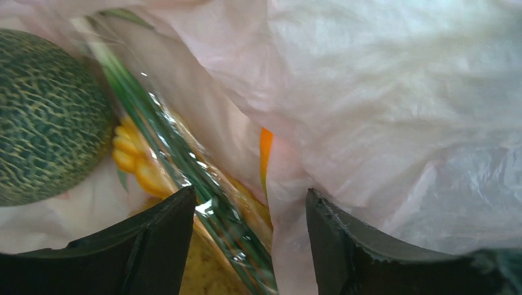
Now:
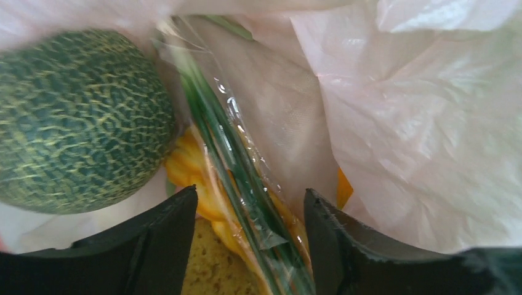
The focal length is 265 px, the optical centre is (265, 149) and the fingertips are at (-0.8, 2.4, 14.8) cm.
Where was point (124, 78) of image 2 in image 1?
[50, 72]
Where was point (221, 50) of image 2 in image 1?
[134, 40]
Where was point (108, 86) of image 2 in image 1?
[36, 79]
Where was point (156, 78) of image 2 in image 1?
[84, 72]
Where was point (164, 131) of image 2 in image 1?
[99, 118]
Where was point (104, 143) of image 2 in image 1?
[40, 128]
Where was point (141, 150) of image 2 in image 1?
[79, 133]
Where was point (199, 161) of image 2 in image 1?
[140, 146]
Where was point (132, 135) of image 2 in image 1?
[66, 120]
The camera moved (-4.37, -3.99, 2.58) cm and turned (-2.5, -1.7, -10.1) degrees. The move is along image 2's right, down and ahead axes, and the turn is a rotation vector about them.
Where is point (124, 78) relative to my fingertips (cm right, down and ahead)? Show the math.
Same point in image 1: (50, 72)
Lens distortion: small
Without the rotation = (50, 72) rotated by (2.5, 1.7, 10.1) degrees = (77, 25)
Disparity in y = 25 - 78 = -53 px
Pixels from centre = 25 - 149 = -124 px
Depth = (focal length × move down - pixels from centre × move ahead) / disparity = (265 × (-3.99) - (-124) × 2.58) / (-53) = (-1057.35 - (-319.92)) / (-53) = -737.43 / (-53) = 13.9 cm
Right of the camera = (x - centre x) × depth / focal length = (124 - 265) × 13.9 / 265 = -7.4 cm
Down from the camera = (y - centre y) × depth / focal length = (78 - 149) × 13.9 / 265 = -3.7 cm
From the fingertips = (right, down, depth) - fingertips = (-7.4, -3.7, 13.9) - (-0.8, 2.4, 14.8) = (-6.6, -6.1, -0.9) cm
Between the fingers? no
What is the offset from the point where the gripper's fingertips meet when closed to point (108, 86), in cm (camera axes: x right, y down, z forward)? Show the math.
Same point in image 1: (36, 79)
Lens distortion: small
Without the rotation = (36, 79) rotated by (2.5, 1.7, 10.1) degrees = (62, 30)
Disparity in y = 30 - 86 = -56 px
Pixels from centre = 30 - 149 = -119 px
Depth = (focal length × move down - pixels from centre × move ahead) / disparity = (265 × (-3.99) - (-119) × 2.58) / (-56) = (-1057.35 - (-307.02)) / (-56) = -750.33 / (-56) = 13.4 cm
Right of the camera = (x - centre x) × depth / focal length = (108 - 265) × 13.4 / 265 = -7.9 cm
Down from the camera = (y - centre y) × depth / focal length = (86 - 149) × 13.4 / 265 = -3.2 cm
From the fingertips = (right, down, depth) - fingertips = (-7.9, -3.2, 13.4) - (-0.8, 2.4, 14.8) = (-7.1, -5.6, -1.4) cm
Between the fingers? no
